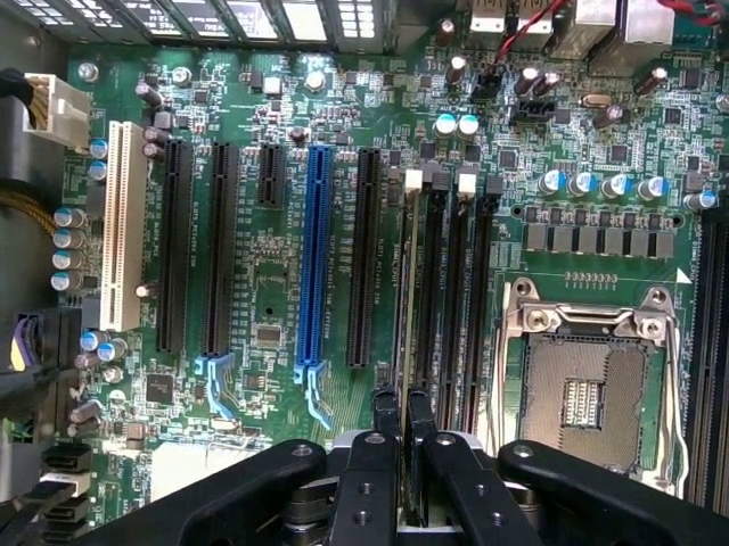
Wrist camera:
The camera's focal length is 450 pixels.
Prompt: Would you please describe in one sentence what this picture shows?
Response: A black gripper reaches in over a green computer motherboard, holding a thin upright part by the memory slots, with an empty processor socket to the right.

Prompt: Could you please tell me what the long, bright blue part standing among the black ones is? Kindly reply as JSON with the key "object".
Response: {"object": "expansion slot"}

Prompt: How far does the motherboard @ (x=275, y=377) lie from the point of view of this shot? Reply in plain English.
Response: Approximately 19.5 centimeters.

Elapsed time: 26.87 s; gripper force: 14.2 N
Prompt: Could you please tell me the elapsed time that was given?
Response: 26.87 s

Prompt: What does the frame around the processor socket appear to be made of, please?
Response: Silver-coloured metal

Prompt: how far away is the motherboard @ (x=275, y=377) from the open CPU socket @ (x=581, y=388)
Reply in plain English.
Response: That's roughly 13.0 centimeters.

